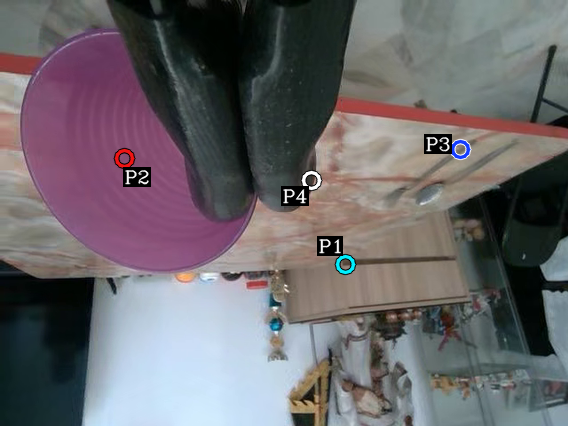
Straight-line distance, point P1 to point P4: 47.6 inches.
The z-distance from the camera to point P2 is 5.4 inches.
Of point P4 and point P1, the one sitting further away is point P1.
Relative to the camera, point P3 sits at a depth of 18.4 inches.
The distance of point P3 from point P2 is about 17.6 inches.
